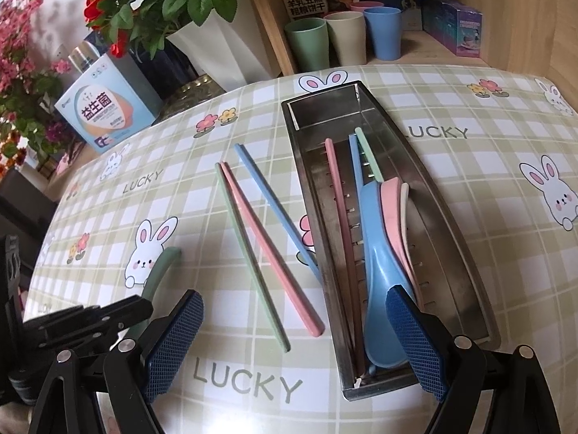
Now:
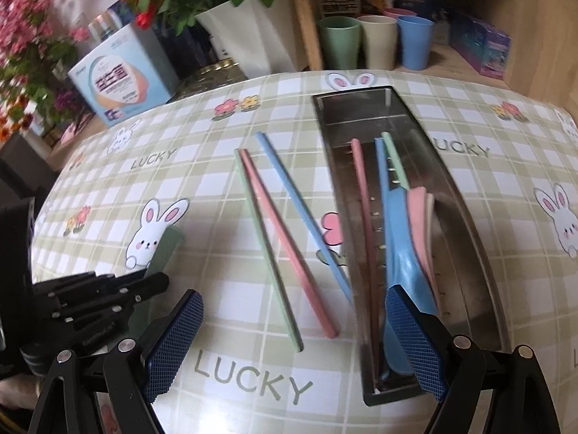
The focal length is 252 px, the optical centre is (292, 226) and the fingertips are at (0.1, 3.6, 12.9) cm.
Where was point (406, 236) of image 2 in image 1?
[380, 230]
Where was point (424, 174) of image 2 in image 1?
[399, 164]
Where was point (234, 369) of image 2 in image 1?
[228, 373]
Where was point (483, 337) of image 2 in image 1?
[471, 324]
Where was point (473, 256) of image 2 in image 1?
[451, 241]
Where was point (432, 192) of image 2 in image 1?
[406, 182]
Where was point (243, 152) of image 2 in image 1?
[223, 165]
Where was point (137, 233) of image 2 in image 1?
[133, 254]
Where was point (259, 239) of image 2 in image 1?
[241, 248]
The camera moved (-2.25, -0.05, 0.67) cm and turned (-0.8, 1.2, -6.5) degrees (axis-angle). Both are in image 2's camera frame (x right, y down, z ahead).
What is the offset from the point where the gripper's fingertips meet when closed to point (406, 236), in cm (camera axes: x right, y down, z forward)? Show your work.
Same point in image 1: (380, 230)
Lens distortion: too large to triangulate
Depth ~ 16.2 cm
Right of the camera ~ 8.0 cm
Down from the camera ~ 0.7 cm
From the fingertips = (right, down, depth) - fingertips = (8.0, 0.7, 16.2) - (0.1, 3.6, 12.9) = (7.9, -2.9, 3.3) cm
Would the fingertips close on that exact spot? no
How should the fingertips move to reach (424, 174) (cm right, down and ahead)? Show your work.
Same point in image 1: (399, 164)
Lens distortion: too large to triangulate
Depth ~ 20.4 cm
Right of the camera ~ 12.1 cm
Down from the camera ~ -4.8 cm
From the fingertips = (right, down, depth) - fingertips = (12.1, -4.8, 20.4) - (0.1, 3.6, 12.9) = (12.0, -8.4, 7.5) cm
Would the fingertips close on that exact spot? no
